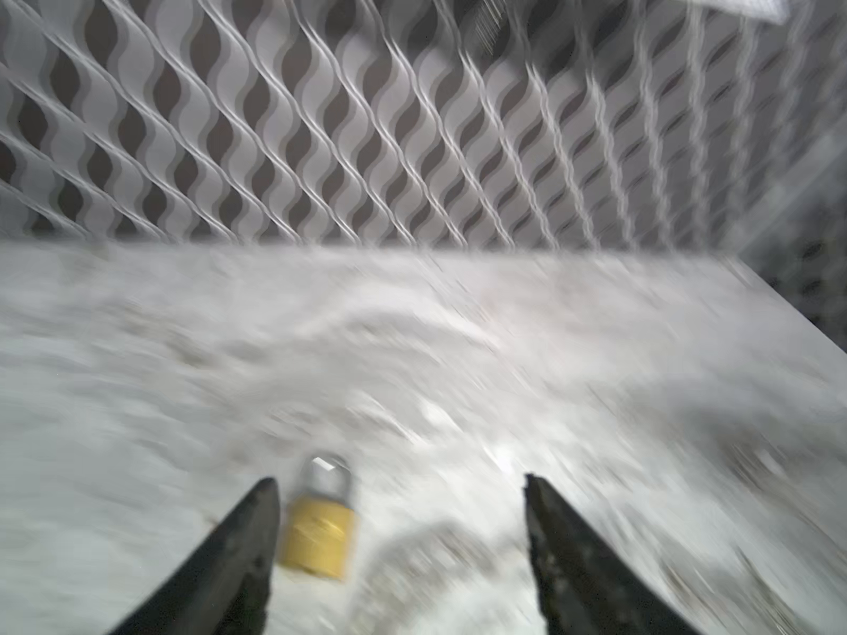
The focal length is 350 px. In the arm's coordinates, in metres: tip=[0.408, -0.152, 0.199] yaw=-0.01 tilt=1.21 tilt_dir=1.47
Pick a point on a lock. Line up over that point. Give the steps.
Lock: at (319, 527)
Where the gripper would land: (335, 586)
Gap right in the image ≈ -0.016 m
Gap up in the image ≈ 0.029 m
Image right, in the arm's axes = (cos(yaw), sin(yaw)) = (cos(-0.01), sin(-0.01)) = (1.000, -0.010)
Image up, in the arm's axes = (-sin(yaw), cos(yaw)) = (0.010, 1.000)
Move = gap right × image right + gap up × image up = -0.016 × (1.000, -0.010) + 0.029 × (0.010, 1.000) = (-0.016, 0.029) m
New position = tip + move = (0.408, -0.152) + (-0.016, 0.029) = (0.392, -0.123) m
Length of the move = √((-0.016)² + 0.029²) = 0.033 m
Lined up to begin with (within 0.02 m)? 0.033 ≥ 0.02, so no
